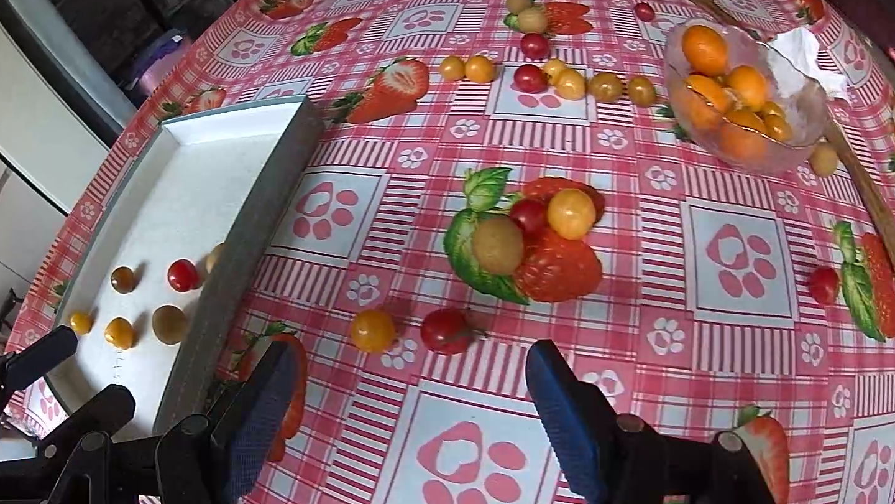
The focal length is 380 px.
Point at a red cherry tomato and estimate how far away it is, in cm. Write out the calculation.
Pixel: (529, 214)
Edges: (518, 200), (543, 228)
Apparent size = √((543 - 518)² + (228 - 200)²) = 38 px
Physical size ≈ 1.8 cm
Depth = focal length × physical size / apparent size = 380 × 1.8 / 38 = 18.0 cm
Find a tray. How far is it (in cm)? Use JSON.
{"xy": [218, 175], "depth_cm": 29.6}
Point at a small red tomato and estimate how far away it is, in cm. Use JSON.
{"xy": [183, 276], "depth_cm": 22.8}
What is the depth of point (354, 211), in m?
0.23
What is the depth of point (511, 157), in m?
0.22
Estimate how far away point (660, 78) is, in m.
0.22
